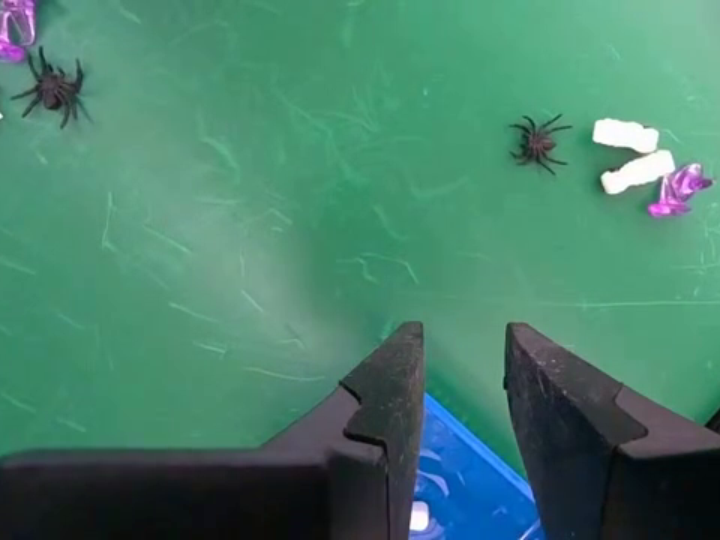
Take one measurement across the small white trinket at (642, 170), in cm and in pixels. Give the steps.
Physical size: about 3.9 cm
Edge pixels: (604, 184), (673, 160)
Apparent size = sqrt((673 - 604)^2 + (184 - 160)^2) = 73 px
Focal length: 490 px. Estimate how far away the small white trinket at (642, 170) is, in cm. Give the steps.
Depth = focal length * physical size / apparent size = 490 * 3.9 / 73 = 26.2 cm
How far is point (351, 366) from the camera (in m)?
0.25
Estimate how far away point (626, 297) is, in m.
0.27
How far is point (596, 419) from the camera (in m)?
0.07
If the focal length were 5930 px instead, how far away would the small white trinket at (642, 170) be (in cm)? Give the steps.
Depth = focal length * physical size / apparent size = 5930 * 3.9 / 73 = 316.8 cm
